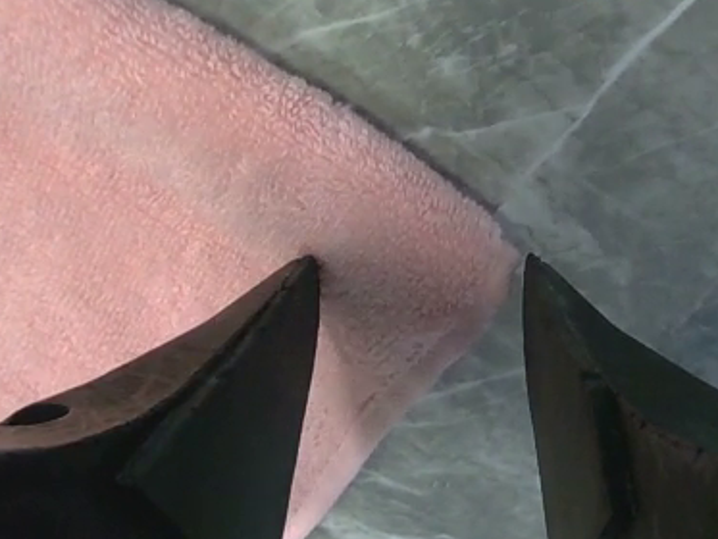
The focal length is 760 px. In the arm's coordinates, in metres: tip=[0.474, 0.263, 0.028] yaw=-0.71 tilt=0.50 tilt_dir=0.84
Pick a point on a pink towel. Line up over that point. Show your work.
Pink towel: at (58, 168)
Spot straight below the gripper: (419, 261)
Gap right in the picture ~ -0.069 m
Gap up in the picture ~ 0.022 m
Picture right, in the arm's axes = (cos(yaw), sin(yaw)) = (cos(-0.71), sin(-0.71)) = (0.758, -0.652)
Picture up, in the arm's axes = (-sin(yaw), cos(yaw)) = (0.652, 0.758)
Move = gap right * picture right + gap up * picture up = -0.069 * (0.758, -0.652) + 0.022 * (0.652, 0.758) = (-0.038, 0.062) m
Goal = tip + move = (0.474, 0.263) + (-0.038, 0.062) = (0.436, 0.325) m
Length of the move = sqrt((-0.038)**2 + 0.062**2) = 0.073 m
Lined up before the move (within 0.02 m)? 0.073 >= 0.02, so no
